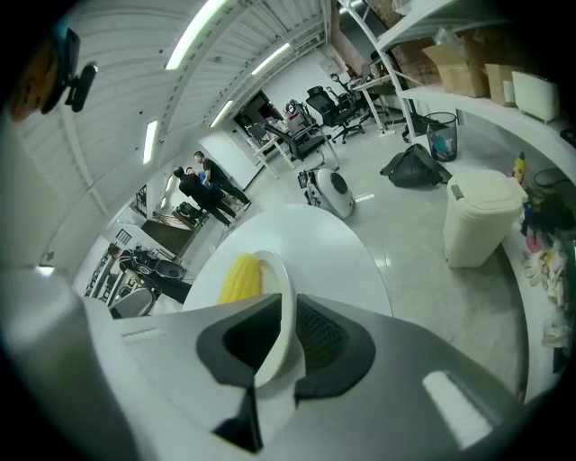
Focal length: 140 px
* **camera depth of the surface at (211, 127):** 338 centimeters
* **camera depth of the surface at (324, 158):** 193 centimeters
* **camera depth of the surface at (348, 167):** 147 centimeters
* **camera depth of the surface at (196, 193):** 226 centimeters
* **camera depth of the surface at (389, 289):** 56 centimeters
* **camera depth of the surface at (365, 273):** 11 centimeters
